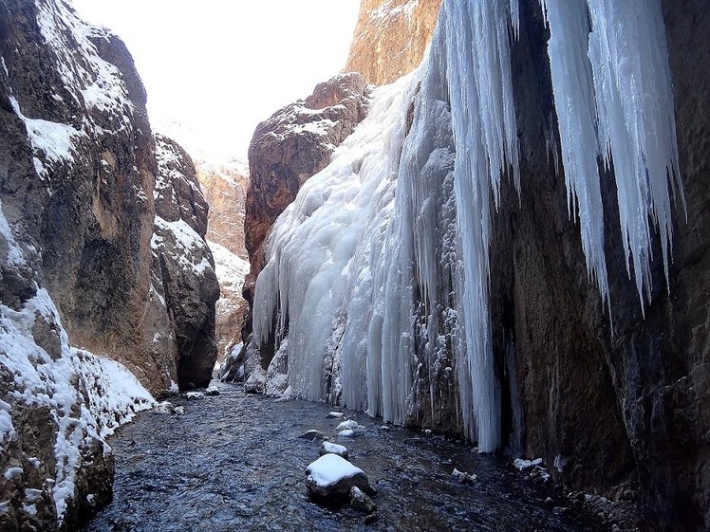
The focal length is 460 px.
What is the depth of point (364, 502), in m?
4.398
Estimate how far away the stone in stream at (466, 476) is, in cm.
507.4
